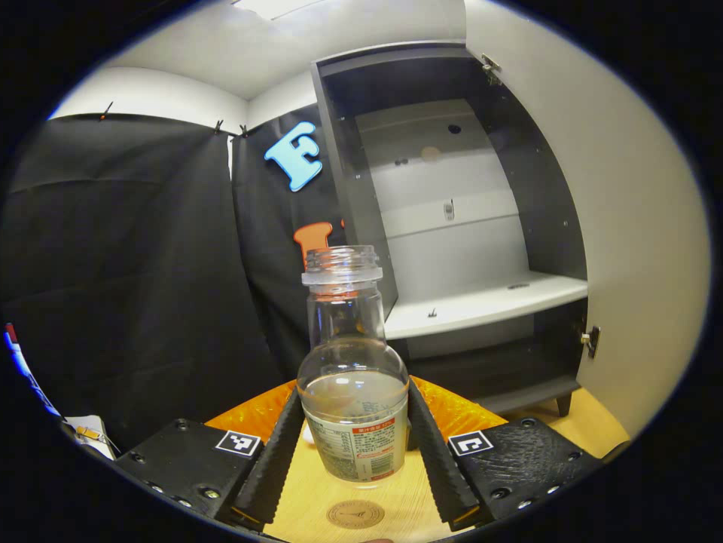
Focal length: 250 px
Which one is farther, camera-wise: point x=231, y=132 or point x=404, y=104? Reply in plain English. Point x=231, y=132, by depth.
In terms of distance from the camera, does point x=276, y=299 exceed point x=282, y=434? Yes
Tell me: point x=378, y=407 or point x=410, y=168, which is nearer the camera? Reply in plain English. Point x=378, y=407 sits closer.
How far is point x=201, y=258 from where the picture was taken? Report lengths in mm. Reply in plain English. Its depth is about 765 mm.
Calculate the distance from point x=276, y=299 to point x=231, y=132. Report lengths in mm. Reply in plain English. ~1067 mm
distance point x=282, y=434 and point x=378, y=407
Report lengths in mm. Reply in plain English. 48 mm
